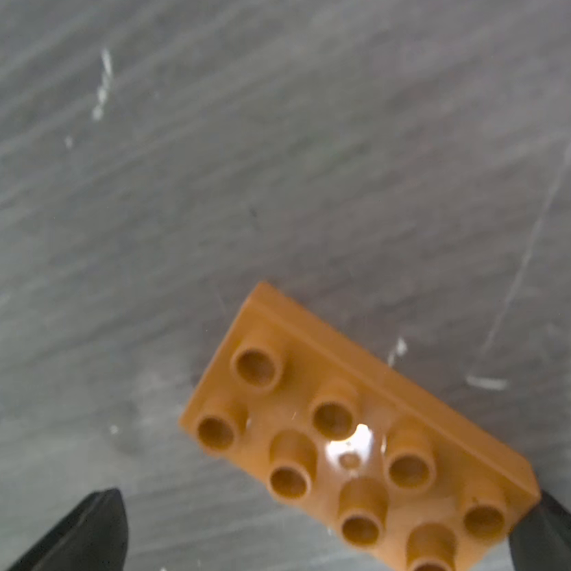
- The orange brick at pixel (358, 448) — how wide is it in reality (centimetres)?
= 3.2
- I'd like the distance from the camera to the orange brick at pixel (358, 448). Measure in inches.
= 3.4
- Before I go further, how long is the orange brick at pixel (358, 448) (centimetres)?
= 6.1
